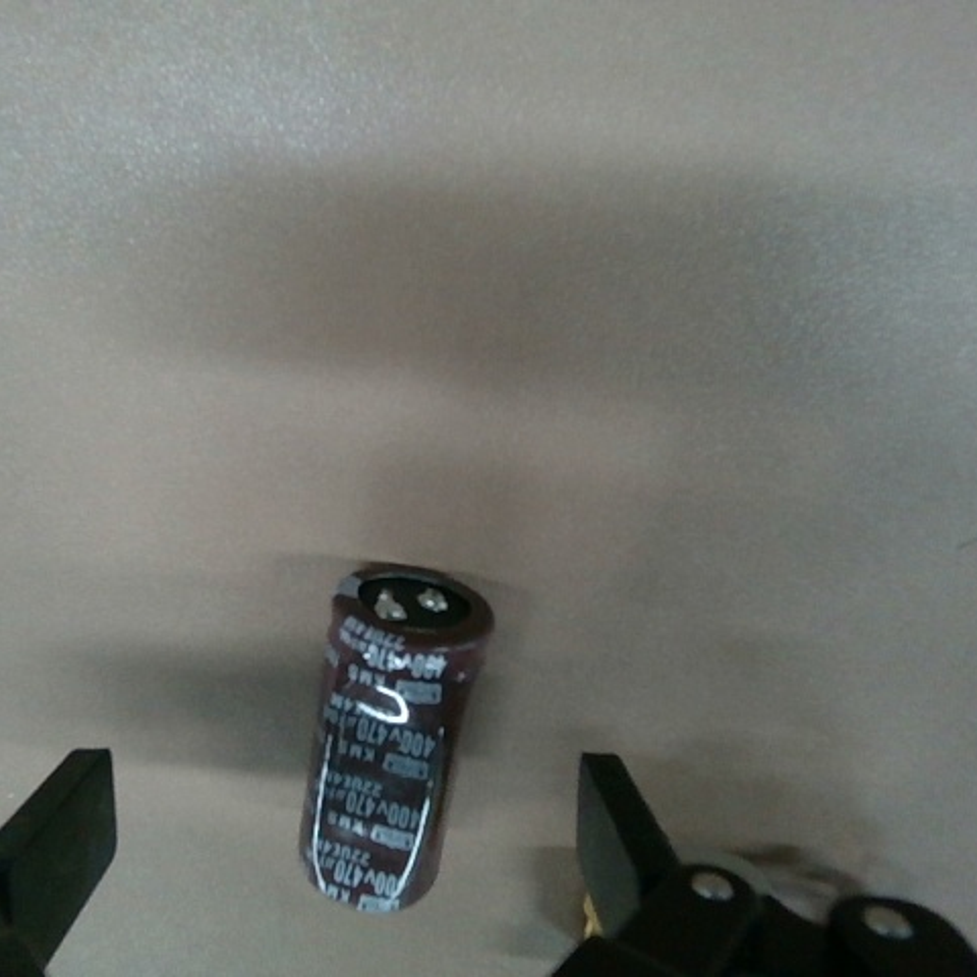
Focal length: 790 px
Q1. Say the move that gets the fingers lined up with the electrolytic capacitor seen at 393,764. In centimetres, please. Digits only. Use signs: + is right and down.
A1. (+1.0, -1.5)

